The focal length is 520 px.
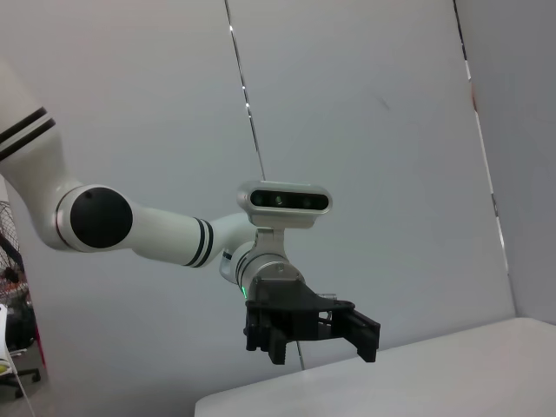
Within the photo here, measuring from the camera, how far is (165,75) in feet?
2.99

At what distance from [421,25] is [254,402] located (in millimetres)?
732

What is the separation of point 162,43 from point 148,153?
19.1 centimetres

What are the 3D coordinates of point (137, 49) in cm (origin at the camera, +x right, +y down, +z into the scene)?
(-25.0, -27.5, 90.6)

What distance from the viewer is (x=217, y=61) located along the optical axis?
92.5 centimetres

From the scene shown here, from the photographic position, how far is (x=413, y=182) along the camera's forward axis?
97.6cm

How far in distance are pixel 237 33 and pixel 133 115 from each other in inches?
9.20

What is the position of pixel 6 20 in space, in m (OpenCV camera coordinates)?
(-0.457, -0.312, 0.873)

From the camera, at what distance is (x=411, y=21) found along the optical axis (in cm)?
99.3

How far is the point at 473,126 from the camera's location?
3.278 feet

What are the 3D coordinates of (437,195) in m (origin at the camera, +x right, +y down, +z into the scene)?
(0.286, -0.026, 0.982)

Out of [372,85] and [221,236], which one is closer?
[221,236]

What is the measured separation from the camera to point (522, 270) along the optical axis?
945mm

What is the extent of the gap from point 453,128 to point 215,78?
450mm

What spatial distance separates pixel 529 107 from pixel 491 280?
1.055ft

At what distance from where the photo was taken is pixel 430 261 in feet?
3.19

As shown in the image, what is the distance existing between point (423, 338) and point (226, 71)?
1.945ft

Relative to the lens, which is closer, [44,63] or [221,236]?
[221,236]

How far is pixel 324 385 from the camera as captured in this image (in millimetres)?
811

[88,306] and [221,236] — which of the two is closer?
[221,236]

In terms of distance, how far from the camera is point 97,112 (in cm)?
89.1
